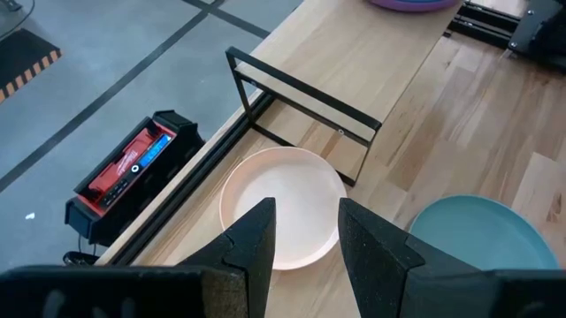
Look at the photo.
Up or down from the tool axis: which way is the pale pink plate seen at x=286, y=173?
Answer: down
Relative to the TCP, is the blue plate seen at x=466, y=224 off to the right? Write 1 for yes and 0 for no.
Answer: 1
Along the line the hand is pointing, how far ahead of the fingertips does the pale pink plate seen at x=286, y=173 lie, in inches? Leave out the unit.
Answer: 13.0
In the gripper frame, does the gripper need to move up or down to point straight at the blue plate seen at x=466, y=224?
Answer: down
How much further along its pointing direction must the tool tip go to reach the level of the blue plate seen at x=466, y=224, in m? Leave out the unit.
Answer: 0.253
